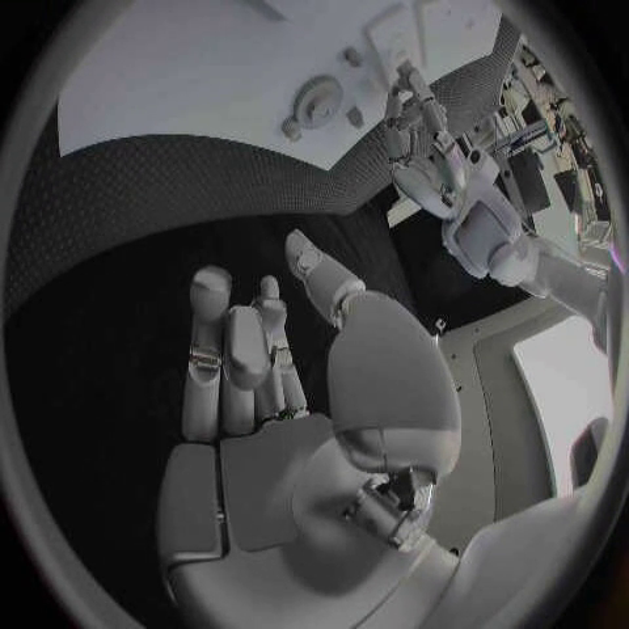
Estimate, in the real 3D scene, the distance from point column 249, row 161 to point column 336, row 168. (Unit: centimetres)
21.3
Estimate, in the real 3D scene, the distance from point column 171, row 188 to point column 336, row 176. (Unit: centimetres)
34.2
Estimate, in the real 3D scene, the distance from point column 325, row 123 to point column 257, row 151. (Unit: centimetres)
9.1
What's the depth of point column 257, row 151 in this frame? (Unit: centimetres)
18.6
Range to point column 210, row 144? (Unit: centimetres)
13.7
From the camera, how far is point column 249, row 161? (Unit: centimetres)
19.6
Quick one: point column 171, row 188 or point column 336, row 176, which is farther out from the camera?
point column 336, row 176
